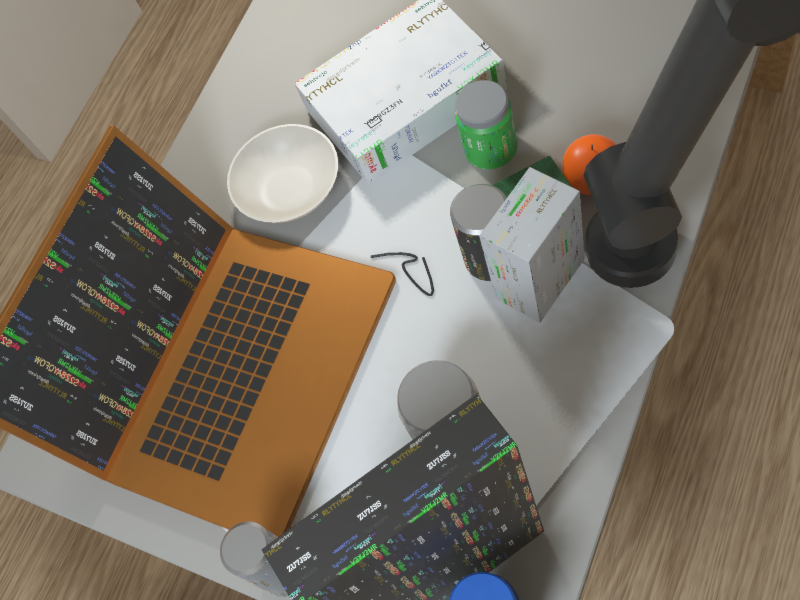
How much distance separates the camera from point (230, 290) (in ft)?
4.077

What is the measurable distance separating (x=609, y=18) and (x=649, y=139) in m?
0.439

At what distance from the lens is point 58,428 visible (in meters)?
1.108

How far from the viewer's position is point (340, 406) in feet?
3.767

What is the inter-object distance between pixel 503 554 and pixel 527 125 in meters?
0.556

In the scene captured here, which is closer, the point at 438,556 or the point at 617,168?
the point at 438,556

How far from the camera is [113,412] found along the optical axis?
116.3 centimetres

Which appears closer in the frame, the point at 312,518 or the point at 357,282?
the point at 312,518

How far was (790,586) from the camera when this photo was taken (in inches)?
65.03

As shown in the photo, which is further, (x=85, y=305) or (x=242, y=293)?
(x=242, y=293)

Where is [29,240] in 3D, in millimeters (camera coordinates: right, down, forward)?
(-861, -138, 2294)

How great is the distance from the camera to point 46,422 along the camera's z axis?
1.096 meters

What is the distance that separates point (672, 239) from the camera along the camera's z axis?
1126 millimetres

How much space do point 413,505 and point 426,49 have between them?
2.314 feet

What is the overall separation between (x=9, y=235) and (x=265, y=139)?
4.070 ft

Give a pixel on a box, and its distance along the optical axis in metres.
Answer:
(398, 86), 1.266 metres

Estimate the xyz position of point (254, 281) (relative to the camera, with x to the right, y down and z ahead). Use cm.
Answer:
(-18.3, -2.3, 124.1)

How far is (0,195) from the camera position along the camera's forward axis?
2.371 m
